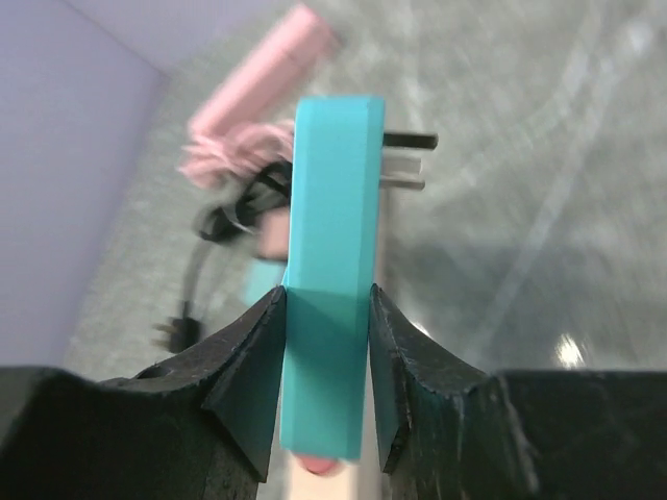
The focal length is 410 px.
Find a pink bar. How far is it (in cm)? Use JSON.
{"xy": [302, 36], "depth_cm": 41.3}
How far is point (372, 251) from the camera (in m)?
0.138
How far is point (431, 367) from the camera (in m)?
0.079
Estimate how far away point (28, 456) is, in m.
0.035
